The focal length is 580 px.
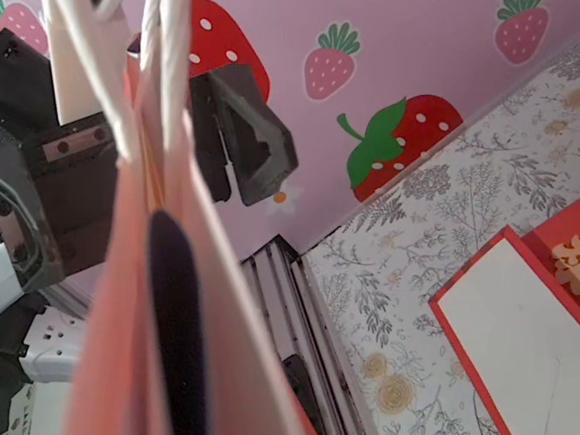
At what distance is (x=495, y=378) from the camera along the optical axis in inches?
22.27

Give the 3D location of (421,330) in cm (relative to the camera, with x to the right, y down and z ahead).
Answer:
(12.6, 10.8, 64.8)

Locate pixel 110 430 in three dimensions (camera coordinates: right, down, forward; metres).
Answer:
(-0.023, 0.026, 0.072)

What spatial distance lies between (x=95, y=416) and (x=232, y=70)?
25.0 centimetres

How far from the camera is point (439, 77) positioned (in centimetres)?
81.4

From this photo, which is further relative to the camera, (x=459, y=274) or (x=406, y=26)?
(x=406, y=26)

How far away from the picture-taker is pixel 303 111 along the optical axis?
31.29 inches

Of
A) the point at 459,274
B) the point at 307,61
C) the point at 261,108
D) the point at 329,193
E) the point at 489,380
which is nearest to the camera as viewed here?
the point at 261,108

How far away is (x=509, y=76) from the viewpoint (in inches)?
32.95

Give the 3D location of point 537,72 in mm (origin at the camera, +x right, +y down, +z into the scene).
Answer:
(304, -176, 838)

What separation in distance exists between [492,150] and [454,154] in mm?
46

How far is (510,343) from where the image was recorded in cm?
57.1

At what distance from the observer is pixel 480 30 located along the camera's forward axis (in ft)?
2.607

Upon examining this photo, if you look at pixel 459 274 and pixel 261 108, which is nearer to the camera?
pixel 261 108

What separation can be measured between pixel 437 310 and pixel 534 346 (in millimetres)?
109

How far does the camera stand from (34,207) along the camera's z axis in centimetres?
23.9

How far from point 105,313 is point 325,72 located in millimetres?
722

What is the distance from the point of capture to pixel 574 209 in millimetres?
629

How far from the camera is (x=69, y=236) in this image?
0.816ft

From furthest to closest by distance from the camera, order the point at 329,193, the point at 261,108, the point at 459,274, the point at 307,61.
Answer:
1. the point at 329,193
2. the point at 307,61
3. the point at 459,274
4. the point at 261,108

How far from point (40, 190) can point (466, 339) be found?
46.9 cm

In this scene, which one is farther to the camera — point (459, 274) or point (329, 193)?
point (329, 193)

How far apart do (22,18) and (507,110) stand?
0.592 metres
